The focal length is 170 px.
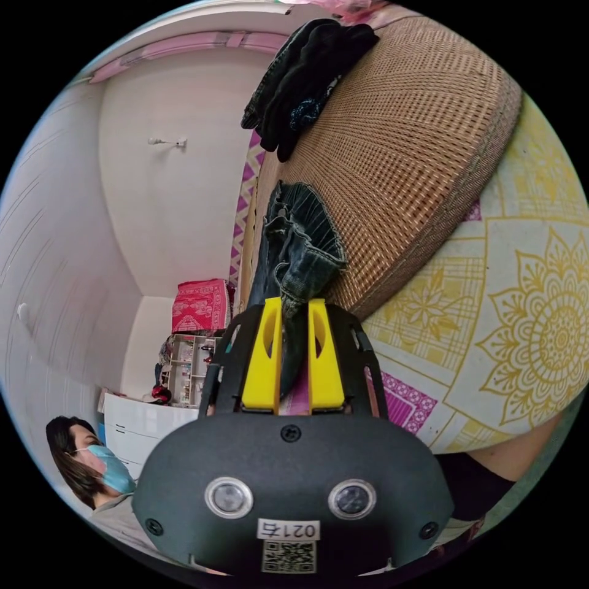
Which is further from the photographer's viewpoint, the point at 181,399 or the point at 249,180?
the point at 181,399

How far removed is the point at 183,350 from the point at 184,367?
1.254 ft

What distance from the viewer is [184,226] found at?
2413 millimetres

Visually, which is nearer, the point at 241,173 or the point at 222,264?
the point at 241,173

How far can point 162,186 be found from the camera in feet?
5.757

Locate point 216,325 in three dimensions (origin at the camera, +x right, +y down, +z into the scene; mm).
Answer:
(-1630, 512, 3260)

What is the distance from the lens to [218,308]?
3.394 meters

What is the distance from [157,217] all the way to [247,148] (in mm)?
1873

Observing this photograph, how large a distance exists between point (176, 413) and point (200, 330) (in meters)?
1.678

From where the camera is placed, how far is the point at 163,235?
2.464 meters

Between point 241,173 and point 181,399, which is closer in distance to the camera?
point 241,173

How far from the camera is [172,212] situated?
84.84 inches

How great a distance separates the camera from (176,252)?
2.829 metres

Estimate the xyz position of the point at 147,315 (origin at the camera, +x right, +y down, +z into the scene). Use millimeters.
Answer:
(-3797, 378, 3414)

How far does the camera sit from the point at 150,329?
3289 mm

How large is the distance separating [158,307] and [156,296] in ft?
1.265

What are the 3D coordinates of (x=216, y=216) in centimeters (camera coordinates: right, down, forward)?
(-128.7, -132.1, 240.7)

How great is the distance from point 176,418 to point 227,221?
3448 mm

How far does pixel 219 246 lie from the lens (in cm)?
289.7

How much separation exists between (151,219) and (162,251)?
745 millimetres

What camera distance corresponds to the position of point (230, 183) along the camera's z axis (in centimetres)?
199.0
